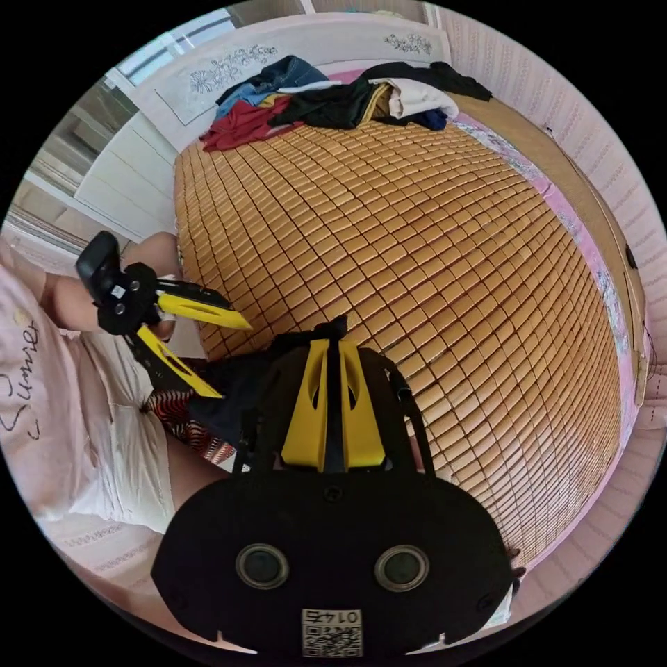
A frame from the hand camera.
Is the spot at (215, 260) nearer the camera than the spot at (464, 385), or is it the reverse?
the spot at (464, 385)
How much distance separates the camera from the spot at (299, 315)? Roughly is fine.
roughly 0.26 m
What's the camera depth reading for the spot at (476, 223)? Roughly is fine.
roughly 0.23 m
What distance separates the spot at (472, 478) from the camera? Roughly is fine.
roughly 0.20 m
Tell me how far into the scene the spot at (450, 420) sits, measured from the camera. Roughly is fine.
roughly 0.21 m
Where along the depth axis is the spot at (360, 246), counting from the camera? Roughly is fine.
roughly 0.26 m
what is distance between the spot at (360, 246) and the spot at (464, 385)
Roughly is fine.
roughly 0.24 m
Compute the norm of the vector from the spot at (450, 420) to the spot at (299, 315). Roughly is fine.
roughly 0.25 m
